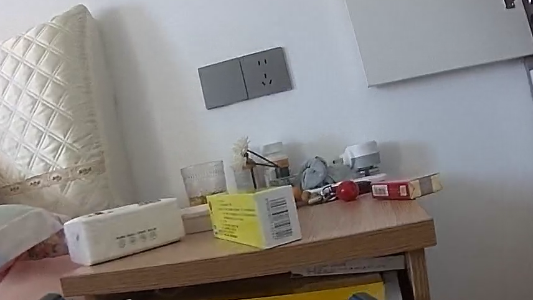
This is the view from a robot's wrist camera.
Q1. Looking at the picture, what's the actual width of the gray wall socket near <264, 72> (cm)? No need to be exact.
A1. 9

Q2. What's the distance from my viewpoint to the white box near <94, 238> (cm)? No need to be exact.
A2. 55

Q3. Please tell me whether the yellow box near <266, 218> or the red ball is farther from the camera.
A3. red ball

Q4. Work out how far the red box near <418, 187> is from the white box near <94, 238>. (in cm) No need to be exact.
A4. 39

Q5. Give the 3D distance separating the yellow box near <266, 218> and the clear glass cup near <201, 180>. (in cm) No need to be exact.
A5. 41

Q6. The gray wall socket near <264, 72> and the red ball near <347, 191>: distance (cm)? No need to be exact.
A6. 35

